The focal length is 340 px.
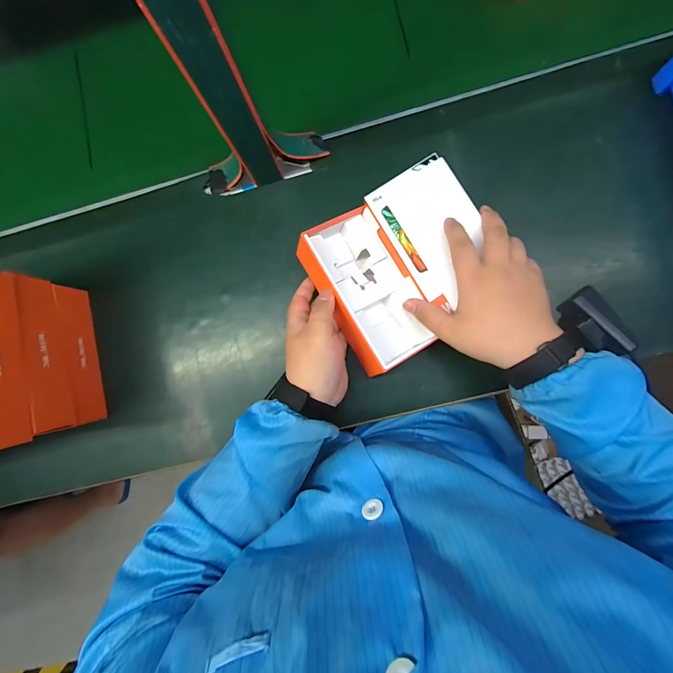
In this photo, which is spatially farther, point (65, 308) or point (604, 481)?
point (65, 308)

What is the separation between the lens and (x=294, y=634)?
202mm

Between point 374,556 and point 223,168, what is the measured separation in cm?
49.9

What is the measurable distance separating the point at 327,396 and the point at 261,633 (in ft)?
0.659

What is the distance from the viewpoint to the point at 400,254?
16.00 inches

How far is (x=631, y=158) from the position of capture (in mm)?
443

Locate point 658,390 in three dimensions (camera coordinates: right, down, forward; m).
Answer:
(0.597, 0.099, 0.634)

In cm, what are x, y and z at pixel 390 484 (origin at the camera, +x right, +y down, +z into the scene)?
(5.1, 13.9, 32.3)

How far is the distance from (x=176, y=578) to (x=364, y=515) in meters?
0.176

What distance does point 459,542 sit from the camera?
0.811ft

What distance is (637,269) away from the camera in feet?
1.435

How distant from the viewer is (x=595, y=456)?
31.5 cm

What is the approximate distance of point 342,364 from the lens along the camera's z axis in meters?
0.378

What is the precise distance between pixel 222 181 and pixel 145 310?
0.726 feet

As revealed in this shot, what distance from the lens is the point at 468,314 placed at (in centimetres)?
35.5

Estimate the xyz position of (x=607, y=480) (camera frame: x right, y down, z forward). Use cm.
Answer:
(24.6, 13.1, 31.1)

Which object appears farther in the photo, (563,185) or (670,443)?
(563,185)

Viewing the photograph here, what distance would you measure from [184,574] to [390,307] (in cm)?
35.3

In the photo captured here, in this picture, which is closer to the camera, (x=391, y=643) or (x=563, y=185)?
(x=391, y=643)

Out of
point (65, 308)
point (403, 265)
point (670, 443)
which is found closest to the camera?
point (670, 443)

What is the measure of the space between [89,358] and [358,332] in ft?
1.257

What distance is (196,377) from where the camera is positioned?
1.572 ft

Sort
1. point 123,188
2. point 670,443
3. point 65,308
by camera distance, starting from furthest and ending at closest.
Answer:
point 123,188 → point 65,308 → point 670,443
